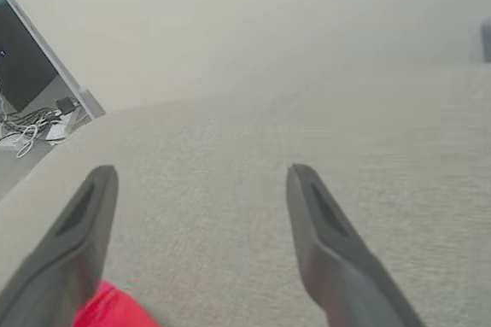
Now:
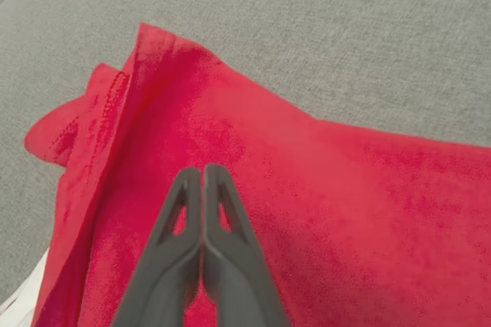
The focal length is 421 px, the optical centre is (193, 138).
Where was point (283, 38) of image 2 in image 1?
[192, 284]
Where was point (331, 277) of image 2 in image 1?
out of view
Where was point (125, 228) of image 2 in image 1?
out of view
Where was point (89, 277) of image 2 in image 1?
out of view
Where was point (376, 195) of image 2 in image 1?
out of view
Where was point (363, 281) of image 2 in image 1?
out of view
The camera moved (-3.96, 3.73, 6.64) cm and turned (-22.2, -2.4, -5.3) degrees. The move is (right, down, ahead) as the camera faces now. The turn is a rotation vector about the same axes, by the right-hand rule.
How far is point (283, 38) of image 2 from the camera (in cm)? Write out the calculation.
Same point in image 1: (192, 284)
Lens distortion: small
With the camera's turn undone = (192, 284) rotated by (22.2, 2.4, 5.3) degrees = (204, 116)
Disparity in x = 204 − 283 = -79 px
Pixels from centre = 204 − 193 = 11 px
Depth = (focal length × move right − pixels from centre × move ahead) / disparity = (421 × (-3.96) − 11 × 6.64) / (-79) = (-1667.16 − 73.04) / (-79) = -1740.2 / (-79) = 22.0 cm
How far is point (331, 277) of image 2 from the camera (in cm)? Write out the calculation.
Same point in image 1: out of view, so can't triangulate
Depth ≈ 11.7 cm
